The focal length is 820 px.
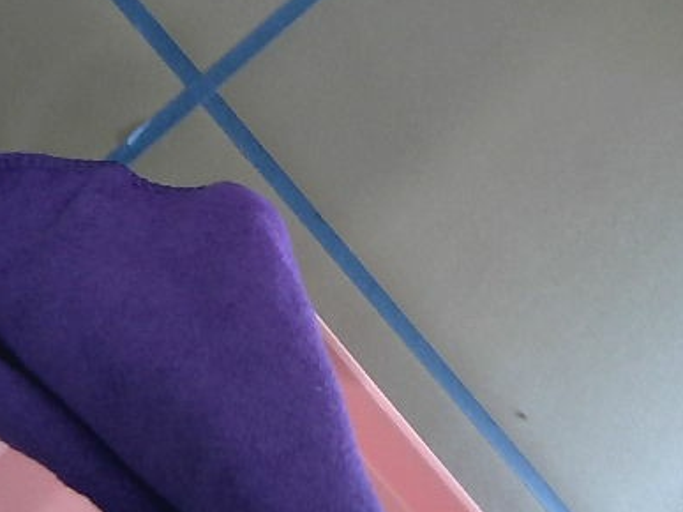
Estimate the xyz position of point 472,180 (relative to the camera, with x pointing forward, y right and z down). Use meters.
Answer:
(0.449, 0.071, -0.041)

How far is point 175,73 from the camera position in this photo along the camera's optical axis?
0.377m

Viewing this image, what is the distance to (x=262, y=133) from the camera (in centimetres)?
39.7

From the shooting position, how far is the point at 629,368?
1.661 ft

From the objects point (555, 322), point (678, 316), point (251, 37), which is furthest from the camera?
point (678, 316)

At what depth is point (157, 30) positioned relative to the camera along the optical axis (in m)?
0.371

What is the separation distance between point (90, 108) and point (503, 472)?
0.984 ft

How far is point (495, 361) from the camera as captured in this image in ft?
1.529

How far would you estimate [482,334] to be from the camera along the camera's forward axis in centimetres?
46.1

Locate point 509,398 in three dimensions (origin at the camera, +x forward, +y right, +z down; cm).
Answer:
(47.2, 9.4, 7.9)

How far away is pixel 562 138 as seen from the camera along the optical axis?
47.1 cm

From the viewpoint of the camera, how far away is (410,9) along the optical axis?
0.424 m

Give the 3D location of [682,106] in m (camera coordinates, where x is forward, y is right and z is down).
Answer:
(0.506, 0.208, -0.091)

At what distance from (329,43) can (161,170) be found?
0.107 meters

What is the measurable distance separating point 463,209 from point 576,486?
0.182 m

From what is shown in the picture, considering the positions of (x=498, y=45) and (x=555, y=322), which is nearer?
(x=498, y=45)

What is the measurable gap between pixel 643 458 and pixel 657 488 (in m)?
0.023

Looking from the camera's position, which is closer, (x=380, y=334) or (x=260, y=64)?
(x=260, y=64)

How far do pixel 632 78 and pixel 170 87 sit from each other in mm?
278

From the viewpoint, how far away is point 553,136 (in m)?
0.469

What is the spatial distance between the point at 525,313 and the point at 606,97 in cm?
13.5

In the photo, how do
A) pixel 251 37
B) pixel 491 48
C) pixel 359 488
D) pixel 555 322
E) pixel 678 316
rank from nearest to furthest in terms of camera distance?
1. pixel 359 488
2. pixel 251 37
3. pixel 491 48
4. pixel 555 322
5. pixel 678 316
